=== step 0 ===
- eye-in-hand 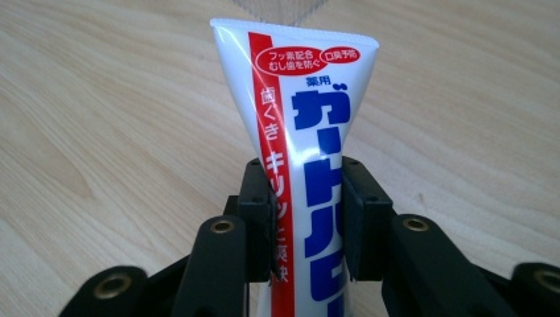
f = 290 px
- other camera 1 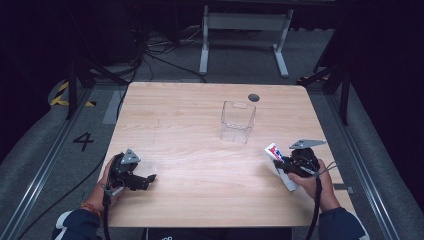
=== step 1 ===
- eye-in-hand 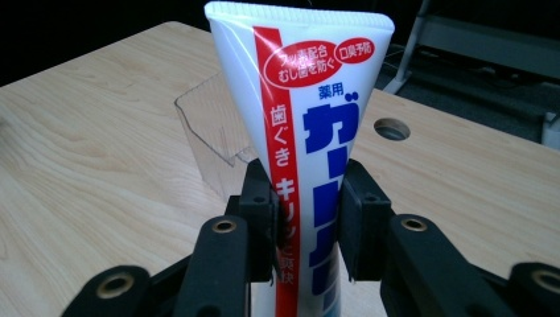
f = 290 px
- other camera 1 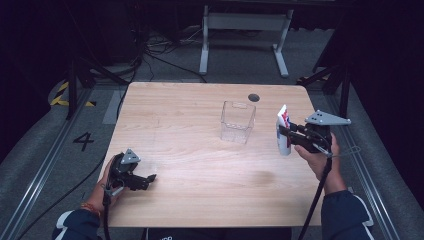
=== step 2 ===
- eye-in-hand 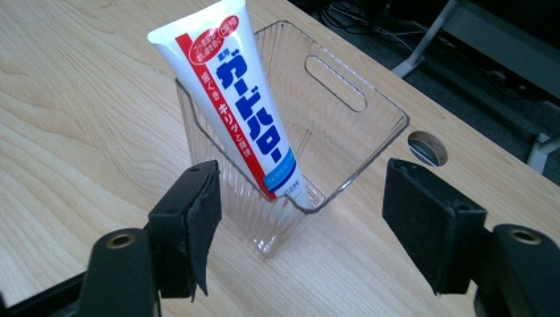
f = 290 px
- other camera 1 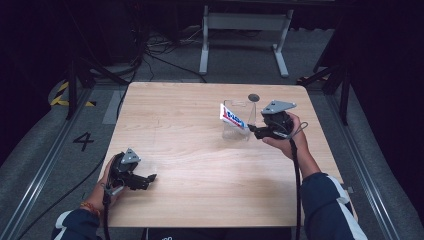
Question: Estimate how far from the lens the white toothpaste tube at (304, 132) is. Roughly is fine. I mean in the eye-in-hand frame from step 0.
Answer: 0.08 meters

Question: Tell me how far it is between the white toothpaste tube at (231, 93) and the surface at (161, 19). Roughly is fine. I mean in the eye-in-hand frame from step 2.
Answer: 0.26 meters

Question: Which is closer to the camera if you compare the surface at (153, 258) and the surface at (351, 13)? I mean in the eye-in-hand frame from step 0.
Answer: The surface at (153, 258)

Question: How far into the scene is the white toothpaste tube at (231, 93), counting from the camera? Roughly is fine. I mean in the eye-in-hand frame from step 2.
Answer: 0.16 meters

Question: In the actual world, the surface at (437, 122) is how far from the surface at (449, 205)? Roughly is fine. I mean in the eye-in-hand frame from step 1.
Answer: 0.15 meters

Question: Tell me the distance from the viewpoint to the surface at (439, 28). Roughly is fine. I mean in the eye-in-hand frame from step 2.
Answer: 1.38 meters

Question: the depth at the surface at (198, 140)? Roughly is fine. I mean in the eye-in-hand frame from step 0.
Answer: 0.18 meters

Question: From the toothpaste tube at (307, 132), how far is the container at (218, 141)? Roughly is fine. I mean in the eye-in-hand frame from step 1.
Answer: 0.27 meters

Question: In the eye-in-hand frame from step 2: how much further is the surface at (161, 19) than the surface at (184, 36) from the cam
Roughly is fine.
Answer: 0.21 meters

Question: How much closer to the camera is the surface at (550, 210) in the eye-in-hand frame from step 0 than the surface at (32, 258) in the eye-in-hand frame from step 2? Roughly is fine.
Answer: 0.04 meters

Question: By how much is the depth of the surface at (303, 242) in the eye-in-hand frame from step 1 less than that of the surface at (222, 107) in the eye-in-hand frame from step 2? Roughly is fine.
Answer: 0.07 meters

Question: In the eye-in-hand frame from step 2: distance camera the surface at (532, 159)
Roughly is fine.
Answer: 1.35 meters

